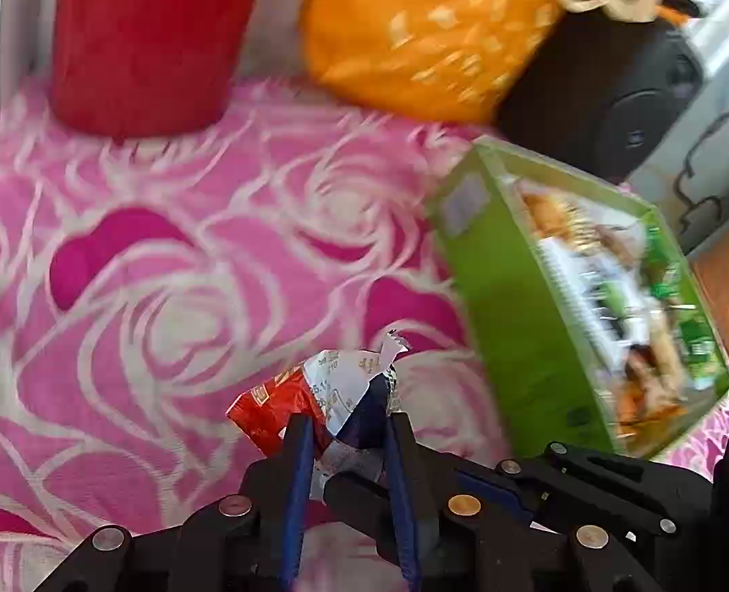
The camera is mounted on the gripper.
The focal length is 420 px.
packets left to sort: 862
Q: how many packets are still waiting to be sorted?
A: 862 packets
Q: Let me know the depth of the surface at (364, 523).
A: Estimated at 4.3 in.
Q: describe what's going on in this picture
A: a black gripper with blue-lined jaws is holding a crinkly red, white and dark blue packet over a pink and white floral cloth. a green box full of assorted wrapped items sits to the right. a red container, an orange bag-like item with pale markings and a dark boxy object are at the back.
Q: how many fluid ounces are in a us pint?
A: there are 16 us fluid ounces in a us pint.
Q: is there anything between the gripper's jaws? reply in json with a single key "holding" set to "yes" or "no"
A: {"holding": "yes"}
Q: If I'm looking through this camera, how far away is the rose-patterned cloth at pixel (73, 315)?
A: The depth is 5.7 in.
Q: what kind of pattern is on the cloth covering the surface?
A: big swirly roses
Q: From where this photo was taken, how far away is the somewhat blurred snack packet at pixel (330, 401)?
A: The depth is 4.9 in.
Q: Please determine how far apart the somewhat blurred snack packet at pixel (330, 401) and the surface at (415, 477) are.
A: Around 1.7 in, point to point.
